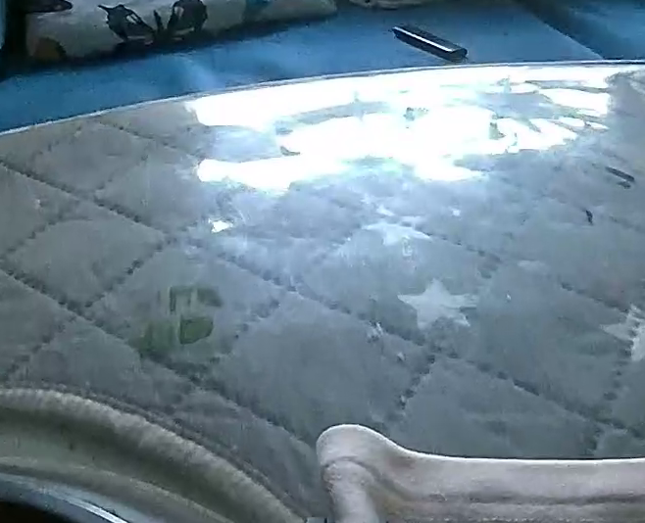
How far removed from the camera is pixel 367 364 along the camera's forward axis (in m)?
0.226

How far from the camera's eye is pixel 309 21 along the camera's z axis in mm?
1409

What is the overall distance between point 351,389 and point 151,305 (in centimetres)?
8.0

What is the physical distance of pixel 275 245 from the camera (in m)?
0.276

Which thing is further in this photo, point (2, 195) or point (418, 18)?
point (418, 18)

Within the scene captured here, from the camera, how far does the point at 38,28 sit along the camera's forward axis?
50.10 inches

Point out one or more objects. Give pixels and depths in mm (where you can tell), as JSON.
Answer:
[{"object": "glass-topped table", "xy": [450, 260]}, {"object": "sofa", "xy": [546, 35], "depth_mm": 1386}]

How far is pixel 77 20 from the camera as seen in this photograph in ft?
4.158

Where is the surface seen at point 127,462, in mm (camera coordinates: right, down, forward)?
(-57, 57, 201)

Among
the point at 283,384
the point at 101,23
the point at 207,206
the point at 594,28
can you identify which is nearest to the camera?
the point at 283,384

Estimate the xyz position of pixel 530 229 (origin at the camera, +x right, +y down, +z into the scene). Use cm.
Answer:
(8.2, -1.4, 28.1)

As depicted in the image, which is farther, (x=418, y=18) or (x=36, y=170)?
(x=418, y=18)

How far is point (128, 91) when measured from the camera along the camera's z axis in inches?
45.82

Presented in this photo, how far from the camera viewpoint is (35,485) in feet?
0.641

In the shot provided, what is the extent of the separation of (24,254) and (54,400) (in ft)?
0.282

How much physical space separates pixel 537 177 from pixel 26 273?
0.713ft

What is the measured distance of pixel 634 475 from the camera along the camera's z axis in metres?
0.167

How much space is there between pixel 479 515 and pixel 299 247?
13.9 centimetres
